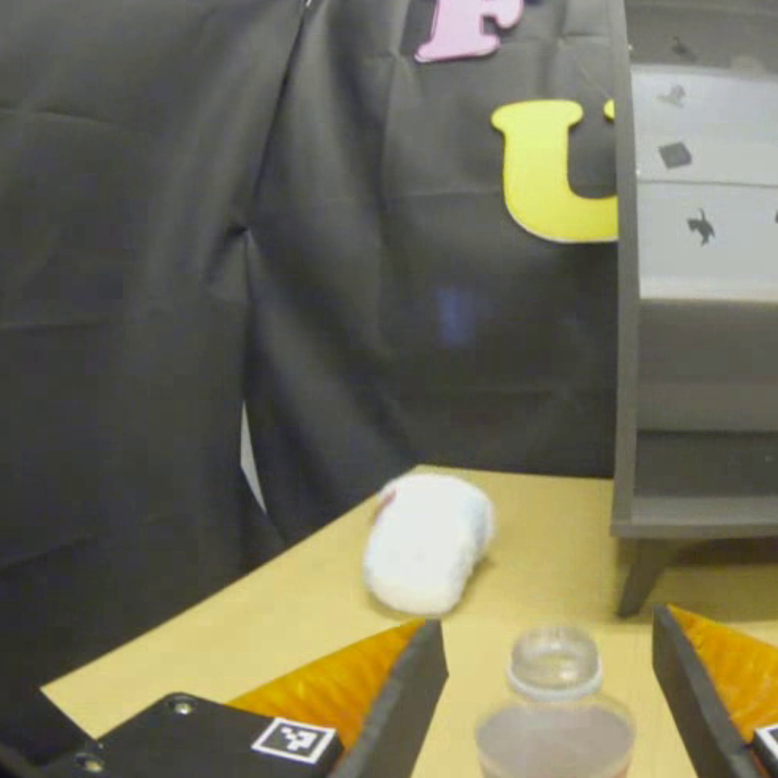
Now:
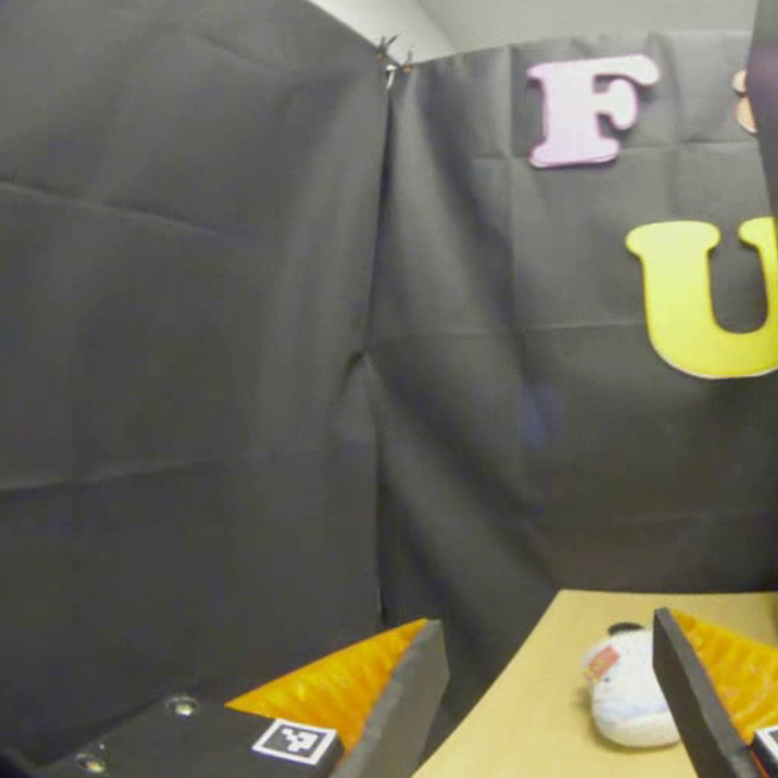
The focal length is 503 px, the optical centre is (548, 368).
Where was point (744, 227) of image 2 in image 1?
[607, 105]
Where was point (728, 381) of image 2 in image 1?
[580, 246]
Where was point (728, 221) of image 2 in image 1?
[593, 100]
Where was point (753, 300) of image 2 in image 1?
[607, 168]
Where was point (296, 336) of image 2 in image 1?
[182, 216]
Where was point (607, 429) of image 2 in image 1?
[463, 293]
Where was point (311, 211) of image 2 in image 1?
[208, 104]
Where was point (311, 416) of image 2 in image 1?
[189, 293]
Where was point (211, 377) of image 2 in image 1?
[100, 249]
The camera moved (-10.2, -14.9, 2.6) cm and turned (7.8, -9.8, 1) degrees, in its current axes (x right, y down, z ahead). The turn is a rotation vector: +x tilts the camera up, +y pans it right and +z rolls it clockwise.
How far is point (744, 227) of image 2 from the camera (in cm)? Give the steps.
Match in image 1: (607, 105)
Lens distortion: too large to triangulate
Estimated depth: about 80.4 cm
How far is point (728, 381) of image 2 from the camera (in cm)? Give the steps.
Match in image 1: (580, 246)
Lens distortion: too large to triangulate
Estimated depth: about 81.9 cm
